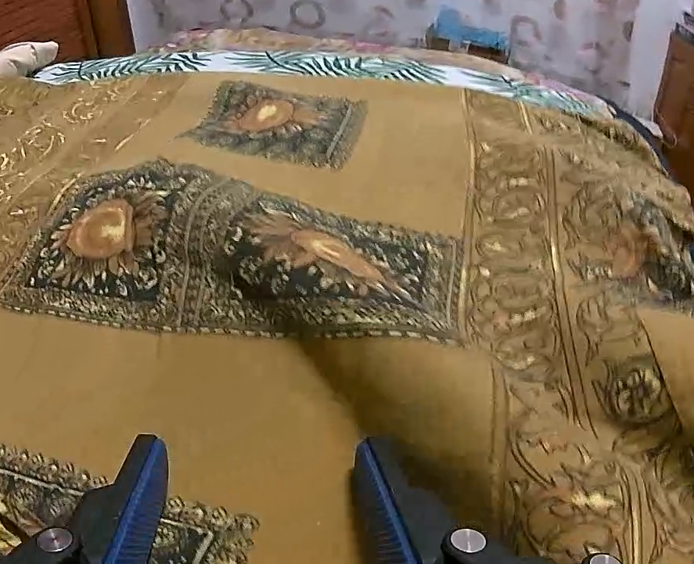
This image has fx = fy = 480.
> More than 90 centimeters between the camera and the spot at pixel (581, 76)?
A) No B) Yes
B
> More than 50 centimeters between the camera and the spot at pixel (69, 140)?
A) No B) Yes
A
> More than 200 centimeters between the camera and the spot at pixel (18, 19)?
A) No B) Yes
A
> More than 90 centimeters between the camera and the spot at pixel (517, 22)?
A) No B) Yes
B
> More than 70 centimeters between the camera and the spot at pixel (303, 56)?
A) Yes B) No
B
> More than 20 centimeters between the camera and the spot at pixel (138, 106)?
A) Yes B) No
A
